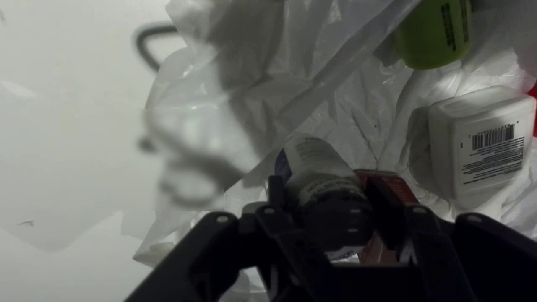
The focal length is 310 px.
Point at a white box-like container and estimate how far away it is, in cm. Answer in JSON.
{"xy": [481, 121], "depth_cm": 19.9}
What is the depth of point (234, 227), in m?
0.117
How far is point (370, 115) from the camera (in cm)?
22.8
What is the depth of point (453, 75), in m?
0.216
